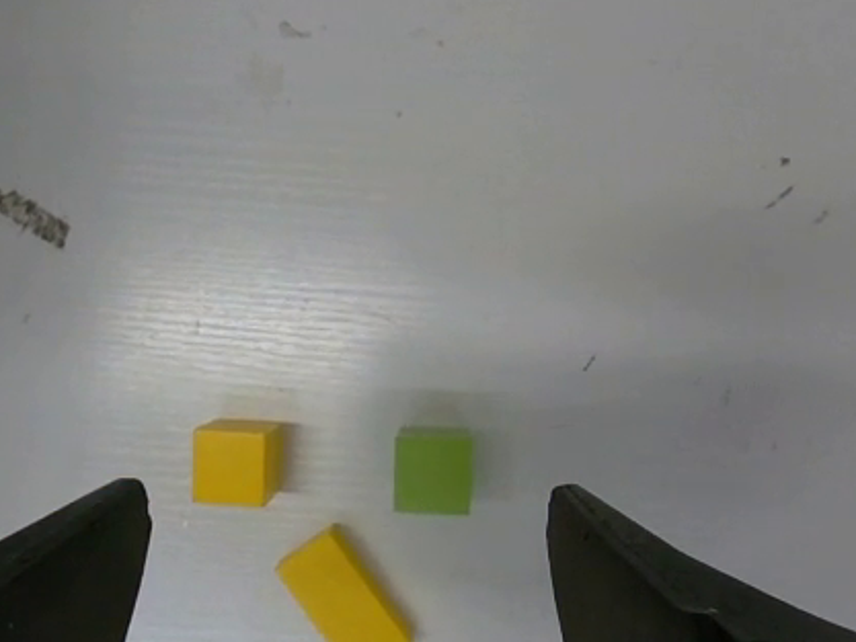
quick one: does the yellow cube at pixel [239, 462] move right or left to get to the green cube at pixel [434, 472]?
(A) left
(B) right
B
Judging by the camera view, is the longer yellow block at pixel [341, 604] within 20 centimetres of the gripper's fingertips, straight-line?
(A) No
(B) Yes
B
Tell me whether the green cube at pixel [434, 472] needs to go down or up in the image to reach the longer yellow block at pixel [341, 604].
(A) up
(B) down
B
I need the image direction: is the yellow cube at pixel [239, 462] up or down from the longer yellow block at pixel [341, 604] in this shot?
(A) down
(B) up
B
